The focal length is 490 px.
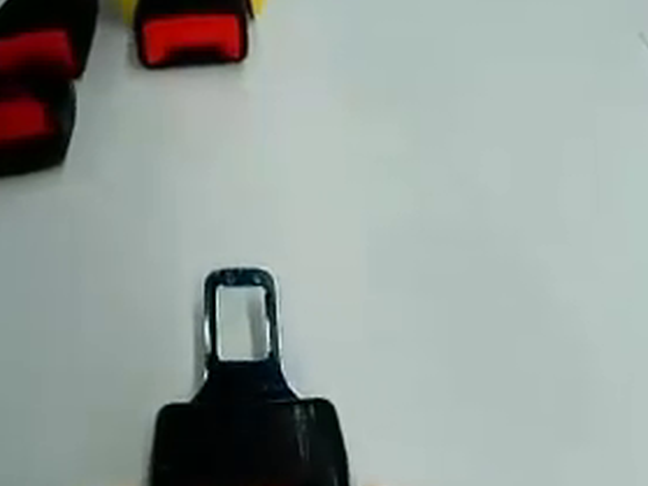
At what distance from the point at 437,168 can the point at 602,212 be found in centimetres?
9.0

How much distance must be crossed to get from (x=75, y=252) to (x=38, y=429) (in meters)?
0.064

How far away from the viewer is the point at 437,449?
141 millimetres

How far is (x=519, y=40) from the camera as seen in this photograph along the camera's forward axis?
0.290 metres

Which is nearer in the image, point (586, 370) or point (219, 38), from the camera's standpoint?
point (586, 370)

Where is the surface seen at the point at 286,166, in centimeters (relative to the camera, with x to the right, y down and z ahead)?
(-1.4, -3.0, 19.3)

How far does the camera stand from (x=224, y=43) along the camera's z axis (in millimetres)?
210

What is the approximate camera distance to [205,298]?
0.152m

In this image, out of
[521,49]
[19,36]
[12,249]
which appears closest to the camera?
[12,249]

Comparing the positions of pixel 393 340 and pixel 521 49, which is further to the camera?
pixel 521 49

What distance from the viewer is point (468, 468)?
0.455ft

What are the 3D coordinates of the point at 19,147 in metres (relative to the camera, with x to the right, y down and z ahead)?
(-0.113, -0.039, 0.160)

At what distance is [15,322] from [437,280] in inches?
5.79

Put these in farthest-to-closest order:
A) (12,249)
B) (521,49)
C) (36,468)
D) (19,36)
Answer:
(521,49), (19,36), (12,249), (36,468)

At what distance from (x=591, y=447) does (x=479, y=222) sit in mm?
97

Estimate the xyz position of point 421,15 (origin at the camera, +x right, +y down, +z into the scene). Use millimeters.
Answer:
(65, -140, 281)

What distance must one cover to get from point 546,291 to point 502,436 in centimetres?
6.3

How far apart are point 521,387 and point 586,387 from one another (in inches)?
1.23

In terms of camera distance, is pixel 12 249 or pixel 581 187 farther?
pixel 581 187

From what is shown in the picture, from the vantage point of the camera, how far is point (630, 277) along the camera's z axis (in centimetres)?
19.6

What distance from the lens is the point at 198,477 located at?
0.343ft

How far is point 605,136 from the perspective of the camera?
0.828 feet

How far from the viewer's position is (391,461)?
13.7 cm
